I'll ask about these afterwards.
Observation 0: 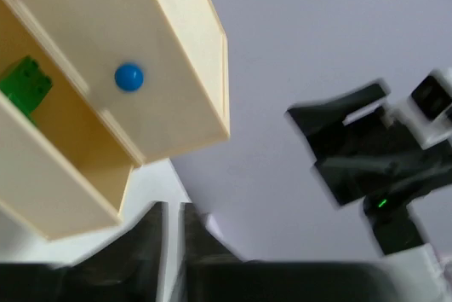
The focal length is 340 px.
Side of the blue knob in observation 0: left.
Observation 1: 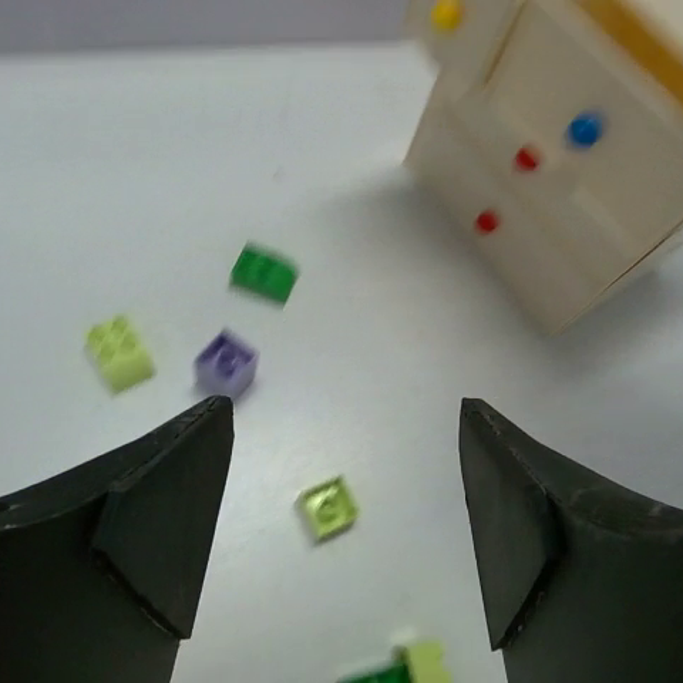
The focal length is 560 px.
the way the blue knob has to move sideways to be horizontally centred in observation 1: left.
